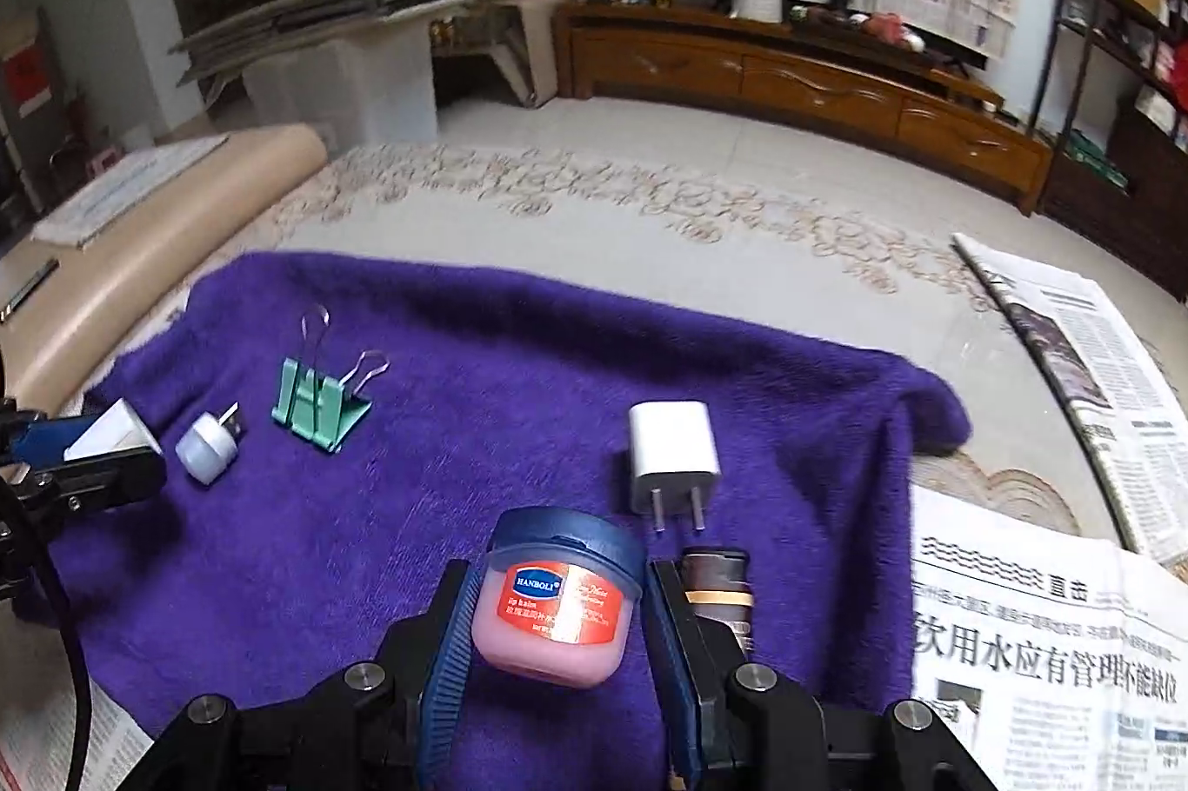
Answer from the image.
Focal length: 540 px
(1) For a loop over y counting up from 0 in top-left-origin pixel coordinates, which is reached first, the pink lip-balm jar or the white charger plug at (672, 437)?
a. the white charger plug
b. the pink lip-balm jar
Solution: a
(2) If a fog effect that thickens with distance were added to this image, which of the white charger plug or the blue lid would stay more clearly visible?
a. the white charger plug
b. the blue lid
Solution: b
